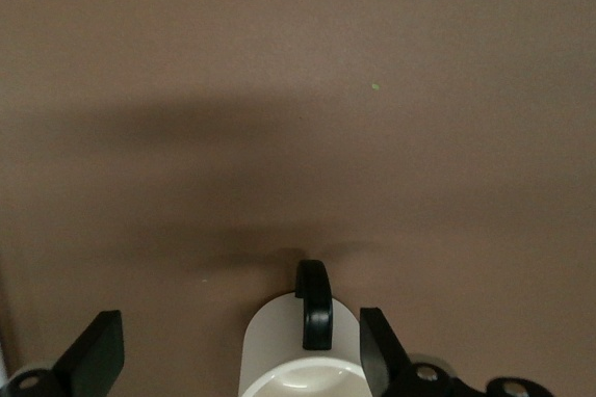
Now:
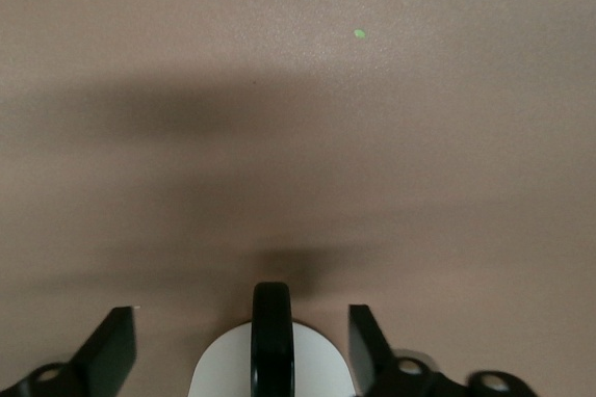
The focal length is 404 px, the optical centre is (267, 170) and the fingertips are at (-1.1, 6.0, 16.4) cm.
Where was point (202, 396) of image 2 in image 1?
[254, 354]
